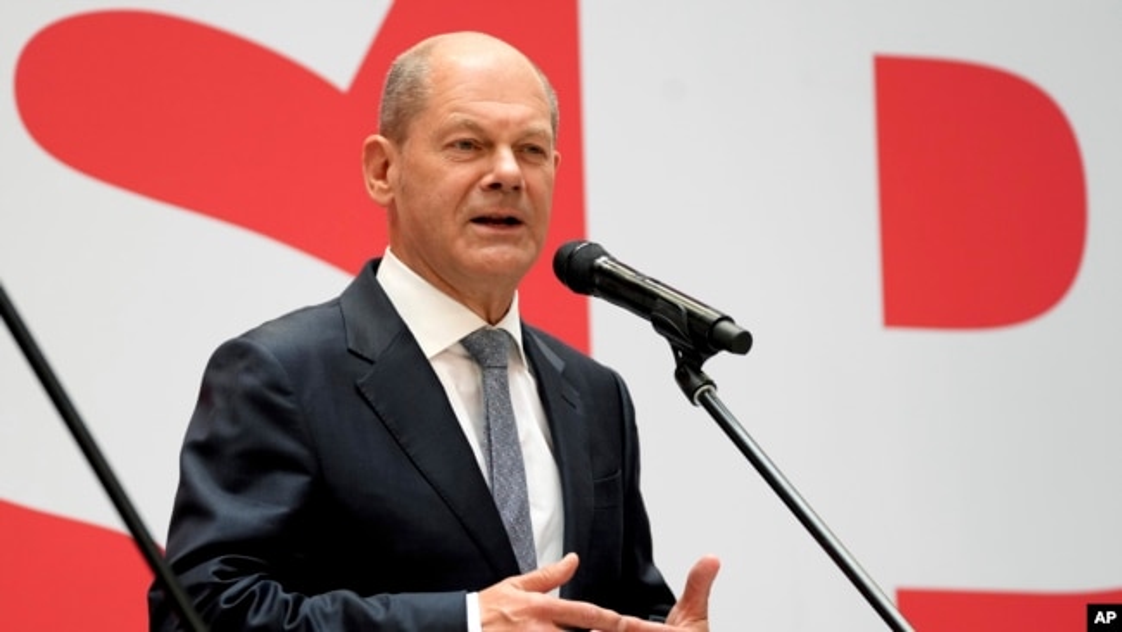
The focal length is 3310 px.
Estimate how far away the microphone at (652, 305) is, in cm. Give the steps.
Edge pixels: (555, 253), (749, 352)
Real size across the line of sight ~ 28.6 cm
Size in pixels = sqrt((749 - 555)**2 + (352 - 253)**2) = 218 px
Distance = focal length * real size / size in pixels = 3310 * 28.6 / 218 = 434.2 cm
